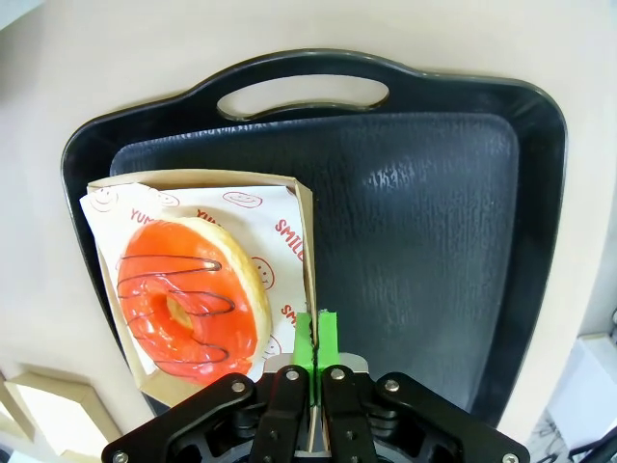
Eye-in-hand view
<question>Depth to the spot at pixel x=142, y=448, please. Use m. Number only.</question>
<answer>0.068</answer>
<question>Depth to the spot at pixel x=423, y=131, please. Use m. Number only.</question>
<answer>0.175</answer>
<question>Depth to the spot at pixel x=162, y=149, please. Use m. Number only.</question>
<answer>0.181</answer>
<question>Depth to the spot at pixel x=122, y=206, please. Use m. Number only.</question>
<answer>0.146</answer>
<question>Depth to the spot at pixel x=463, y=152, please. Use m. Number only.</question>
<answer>0.179</answer>
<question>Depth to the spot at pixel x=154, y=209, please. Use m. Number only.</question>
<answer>0.143</answer>
